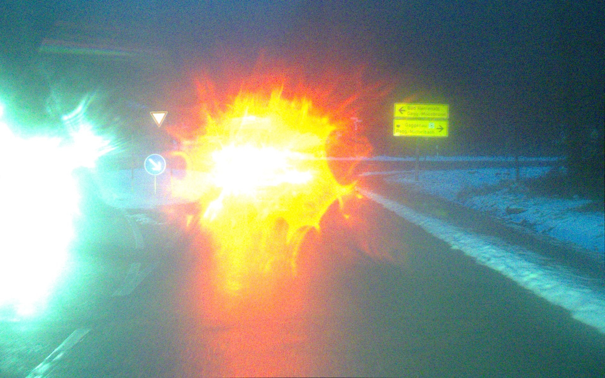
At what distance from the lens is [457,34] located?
142 feet

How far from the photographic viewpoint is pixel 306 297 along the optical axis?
11.6 m

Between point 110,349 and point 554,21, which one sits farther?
point 554,21

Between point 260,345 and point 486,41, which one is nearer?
point 260,345

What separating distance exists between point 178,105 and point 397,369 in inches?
1772

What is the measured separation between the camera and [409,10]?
43.3 metres

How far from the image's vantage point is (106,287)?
1252cm

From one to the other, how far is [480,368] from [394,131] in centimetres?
3620

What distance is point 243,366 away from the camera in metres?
7.80

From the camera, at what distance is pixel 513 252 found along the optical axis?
51.2 feet

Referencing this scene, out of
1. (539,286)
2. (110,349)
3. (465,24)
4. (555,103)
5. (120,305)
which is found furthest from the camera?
(465,24)

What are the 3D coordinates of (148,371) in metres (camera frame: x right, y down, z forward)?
(-1.09, 1.32, 7.70)

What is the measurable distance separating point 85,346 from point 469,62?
36.2 metres

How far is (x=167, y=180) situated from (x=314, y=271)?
1720 centimetres

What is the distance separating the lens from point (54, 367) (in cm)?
776

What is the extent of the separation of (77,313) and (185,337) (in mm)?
1872

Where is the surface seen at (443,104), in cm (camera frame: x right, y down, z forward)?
(576, -325, 4353)

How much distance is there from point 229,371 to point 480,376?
177 cm

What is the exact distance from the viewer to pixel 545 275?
42.0 ft

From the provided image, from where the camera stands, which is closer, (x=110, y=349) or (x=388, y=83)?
(x=110, y=349)

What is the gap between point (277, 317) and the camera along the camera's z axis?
10.1m

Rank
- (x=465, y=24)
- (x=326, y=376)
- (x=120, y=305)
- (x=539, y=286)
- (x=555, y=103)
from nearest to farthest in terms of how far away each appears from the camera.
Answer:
(x=326, y=376)
(x=120, y=305)
(x=539, y=286)
(x=555, y=103)
(x=465, y=24)

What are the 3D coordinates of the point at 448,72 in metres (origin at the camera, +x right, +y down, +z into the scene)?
(5.96, -4.49, 43.41)
